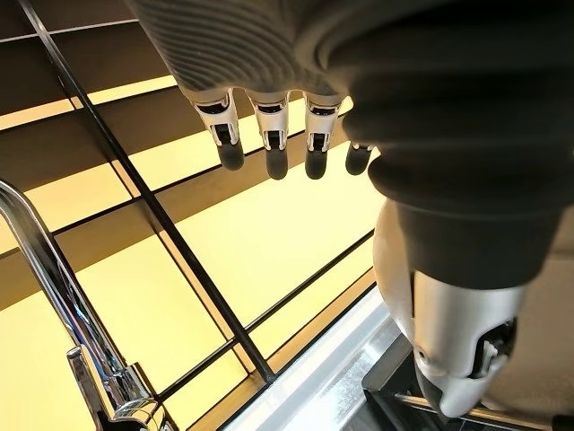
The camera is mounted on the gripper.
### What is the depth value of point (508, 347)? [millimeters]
Depth: 75 millimeters.

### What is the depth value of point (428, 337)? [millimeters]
Depth: 77 millimeters.

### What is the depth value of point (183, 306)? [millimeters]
Depth: 698 millimeters.

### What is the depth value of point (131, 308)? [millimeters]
Depth: 649 millimeters.

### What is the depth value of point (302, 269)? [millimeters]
Depth: 859 millimeters.

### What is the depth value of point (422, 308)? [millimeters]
Depth: 75 millimeters.

